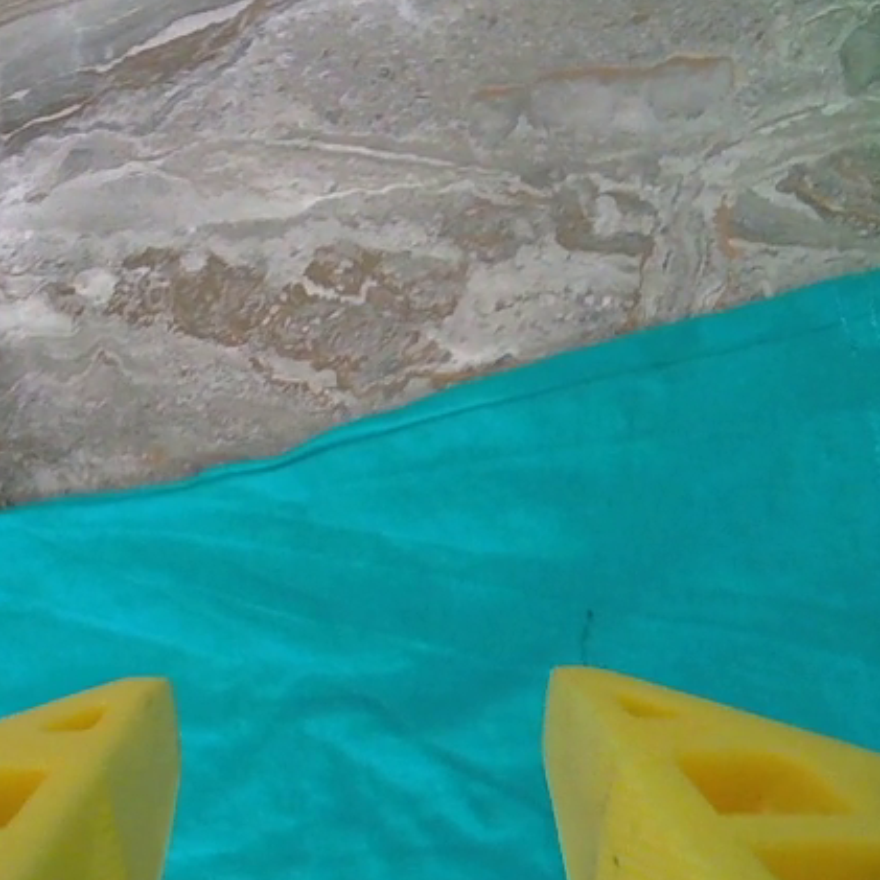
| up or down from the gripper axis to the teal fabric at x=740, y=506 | down |
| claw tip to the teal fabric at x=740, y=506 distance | 136 millimetres |
